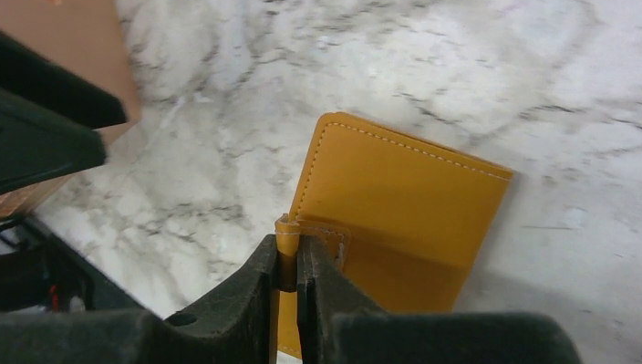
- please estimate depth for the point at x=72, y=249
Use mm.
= 397
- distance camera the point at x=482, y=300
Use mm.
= 157
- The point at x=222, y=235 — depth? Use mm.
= 250
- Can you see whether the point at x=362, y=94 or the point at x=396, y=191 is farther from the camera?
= point at x=362, y=94
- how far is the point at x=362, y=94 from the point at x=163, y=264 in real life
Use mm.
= 206
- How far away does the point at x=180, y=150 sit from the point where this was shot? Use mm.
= 269
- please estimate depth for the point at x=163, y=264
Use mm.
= 295
